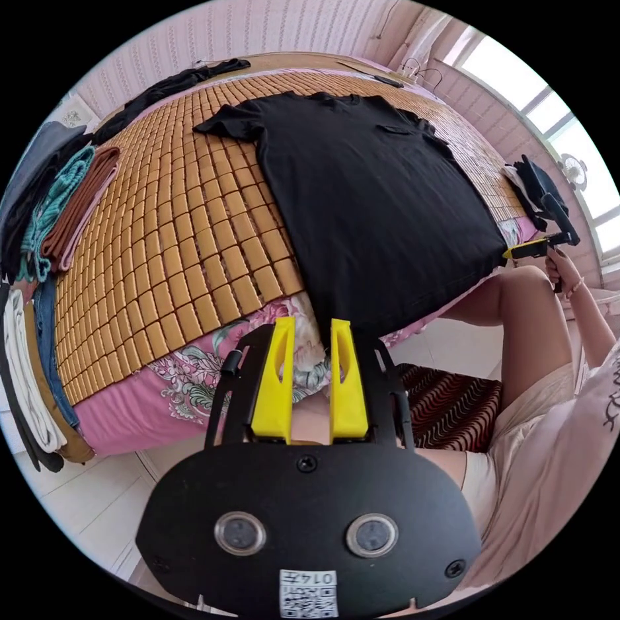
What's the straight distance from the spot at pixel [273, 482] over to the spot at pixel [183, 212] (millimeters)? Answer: 315 mm
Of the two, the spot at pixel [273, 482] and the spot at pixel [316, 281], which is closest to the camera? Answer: The spot at pixel [273, 482]
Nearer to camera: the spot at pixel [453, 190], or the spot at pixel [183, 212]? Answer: The spot at pixel [183, 212]
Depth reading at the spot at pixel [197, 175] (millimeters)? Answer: 229 mm
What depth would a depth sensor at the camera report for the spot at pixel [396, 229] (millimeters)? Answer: 252 mm
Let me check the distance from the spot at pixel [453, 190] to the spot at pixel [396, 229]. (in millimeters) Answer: 262 mm
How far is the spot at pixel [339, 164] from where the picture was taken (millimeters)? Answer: 261 mm
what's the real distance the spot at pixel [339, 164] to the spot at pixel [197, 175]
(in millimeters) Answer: 240 mm
